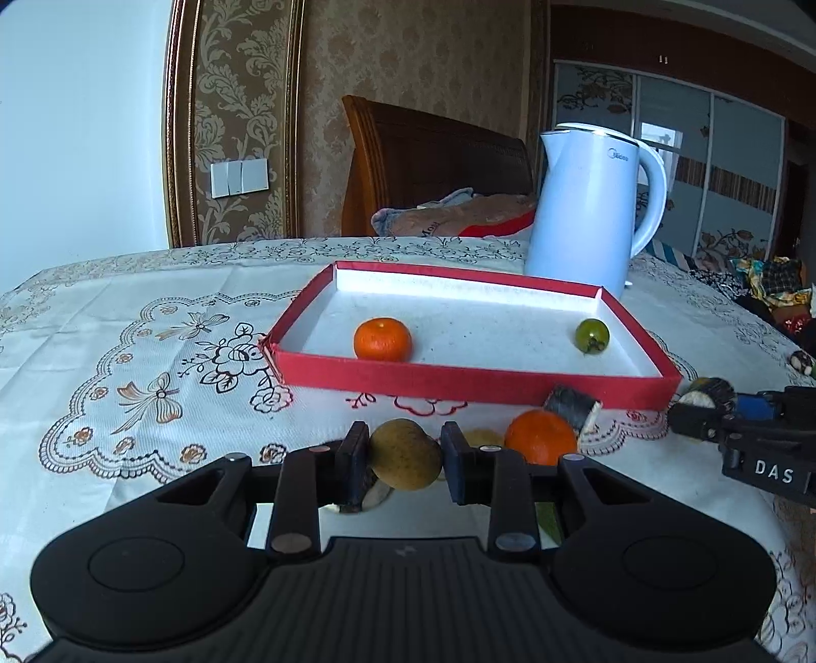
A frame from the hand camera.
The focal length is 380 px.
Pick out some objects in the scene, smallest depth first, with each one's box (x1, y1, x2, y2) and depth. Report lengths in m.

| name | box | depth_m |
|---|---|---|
| green round fruit | [575, 318, 610, 354] | 0.319 |
| light blue electric kettle | [524, 123, 667, 297] | 0.431 |
| white wall switch | [210, 162, 230, 199] | 0.829 |
| white wall switch | [227, 161, 242, 195] | 0.841 |
| white wall switch | [241, 158, 269, 193] | 0.903 |
| wooden bed headboard | [342, 95, 533, 236] | 1.294 |

